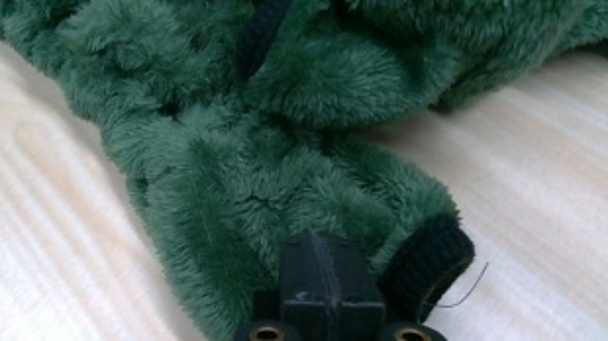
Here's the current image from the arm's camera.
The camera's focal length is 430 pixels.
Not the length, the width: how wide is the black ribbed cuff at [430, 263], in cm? 1.2 cm
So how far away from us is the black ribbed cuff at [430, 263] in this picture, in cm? 8.4 cm
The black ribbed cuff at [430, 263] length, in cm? 2.1 cm
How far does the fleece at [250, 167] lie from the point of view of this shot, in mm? 105 mm
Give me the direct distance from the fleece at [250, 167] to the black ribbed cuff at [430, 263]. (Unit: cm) 4.7 cm
